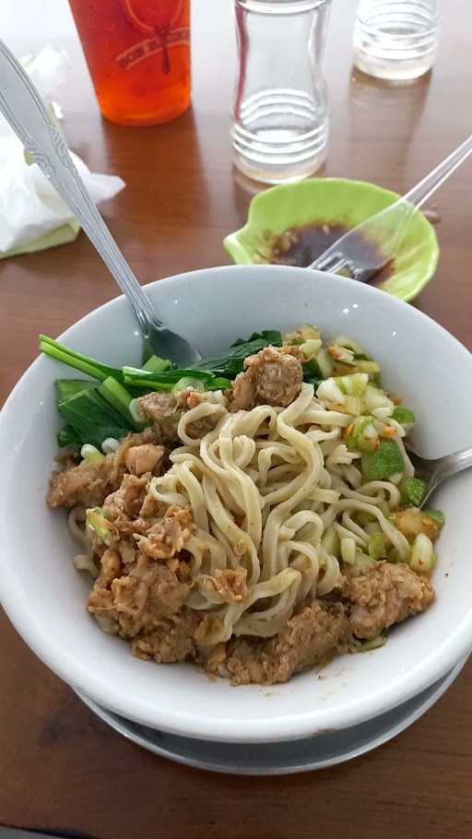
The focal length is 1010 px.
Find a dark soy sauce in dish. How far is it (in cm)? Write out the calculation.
Location: (323, 240)
Edges: (275, 241), (394, 259)
Size in pixels = √((394 - 275)² + (259 - 241)²) = 120 px
True size ≈ 5.6 cm
Distance from the camera = focal length × true size / size in pixels = 1010 × 5.6 / 120 = 47.1 cm
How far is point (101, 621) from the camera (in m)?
0.336
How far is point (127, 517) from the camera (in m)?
0.345
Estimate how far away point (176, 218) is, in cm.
49.9
